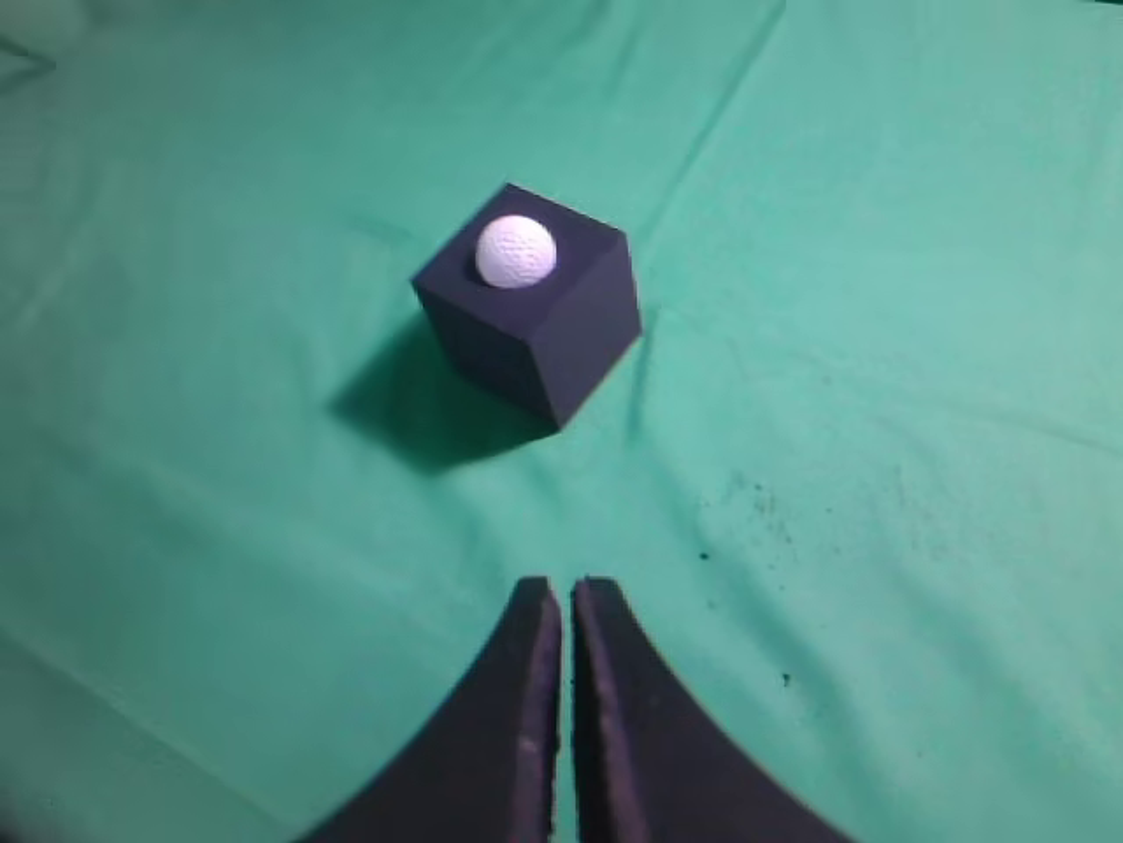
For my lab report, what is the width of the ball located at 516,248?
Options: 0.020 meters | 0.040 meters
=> 0.040 meters
